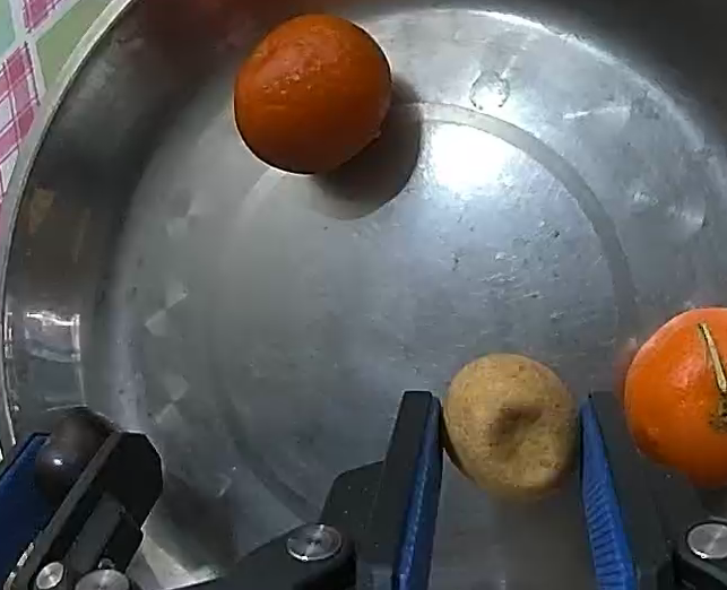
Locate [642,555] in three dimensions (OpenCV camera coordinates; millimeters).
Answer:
(32, 32, 74)

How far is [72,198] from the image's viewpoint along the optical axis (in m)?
0.20

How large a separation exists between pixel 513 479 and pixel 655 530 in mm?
45

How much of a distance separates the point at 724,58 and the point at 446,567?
0.458 ft

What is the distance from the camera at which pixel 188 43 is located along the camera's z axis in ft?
0.62

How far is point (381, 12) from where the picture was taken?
0.18 m

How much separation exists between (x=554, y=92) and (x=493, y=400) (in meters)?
0.08

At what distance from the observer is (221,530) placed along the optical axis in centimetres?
18.9

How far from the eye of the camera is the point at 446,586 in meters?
0.16

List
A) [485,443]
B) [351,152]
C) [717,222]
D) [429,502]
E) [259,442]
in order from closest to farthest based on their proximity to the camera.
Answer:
[429,502]
[485,443]
[717,222]
[351,152]
[259,442]

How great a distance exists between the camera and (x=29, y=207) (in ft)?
0.62

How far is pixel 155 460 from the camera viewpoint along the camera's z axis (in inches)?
6.59

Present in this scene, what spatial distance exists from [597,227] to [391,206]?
0.05 m

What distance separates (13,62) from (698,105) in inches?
9.86

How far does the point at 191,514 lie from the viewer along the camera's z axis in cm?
19.3

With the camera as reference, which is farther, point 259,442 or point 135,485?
point 259,442

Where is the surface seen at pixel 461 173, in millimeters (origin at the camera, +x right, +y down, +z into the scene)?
(24, -30, 171)

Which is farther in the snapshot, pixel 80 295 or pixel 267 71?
pixel 80 295

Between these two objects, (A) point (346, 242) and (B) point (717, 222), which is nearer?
(B) point (717, 222)

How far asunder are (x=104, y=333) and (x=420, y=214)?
0.341ft

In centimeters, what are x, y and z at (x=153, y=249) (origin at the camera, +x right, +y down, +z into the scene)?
(-6.4, -1.3, 20.5)

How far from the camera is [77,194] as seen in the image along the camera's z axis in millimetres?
195

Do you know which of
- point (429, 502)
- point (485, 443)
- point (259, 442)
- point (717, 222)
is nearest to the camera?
point (429, 502)
